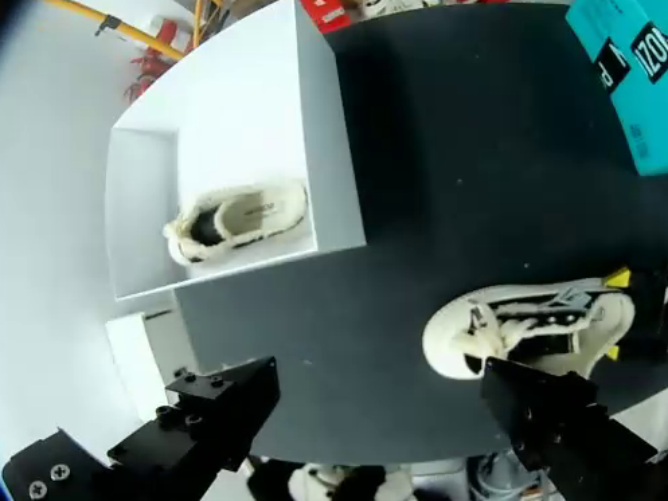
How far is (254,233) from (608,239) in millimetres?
445

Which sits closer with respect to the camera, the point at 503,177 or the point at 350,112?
the point at 503,177

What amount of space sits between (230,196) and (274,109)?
155 mm

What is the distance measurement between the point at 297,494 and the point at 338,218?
188.6cm

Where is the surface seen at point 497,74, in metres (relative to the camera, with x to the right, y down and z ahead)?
(0.202, -0.237, 0.273)

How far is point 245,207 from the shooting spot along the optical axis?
1.204 ft

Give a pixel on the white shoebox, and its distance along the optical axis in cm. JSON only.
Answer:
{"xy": [323, 137], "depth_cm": 25.8}

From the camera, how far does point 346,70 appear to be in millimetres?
345

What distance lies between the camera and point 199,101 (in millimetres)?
395

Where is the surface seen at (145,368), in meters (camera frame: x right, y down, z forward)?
(-0.711, 0.409, 0.807)

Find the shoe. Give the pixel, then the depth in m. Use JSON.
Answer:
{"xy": [532, 324], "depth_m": 0.210}

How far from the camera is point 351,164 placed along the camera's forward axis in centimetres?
34.3

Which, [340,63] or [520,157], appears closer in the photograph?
[520,157]

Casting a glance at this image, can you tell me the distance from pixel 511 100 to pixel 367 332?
0.36m

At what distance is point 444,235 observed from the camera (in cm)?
31.3

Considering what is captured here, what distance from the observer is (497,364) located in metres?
0.08

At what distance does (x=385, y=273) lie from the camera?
34.0cm

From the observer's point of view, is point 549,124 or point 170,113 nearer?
point 549,124

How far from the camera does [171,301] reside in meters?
0.91
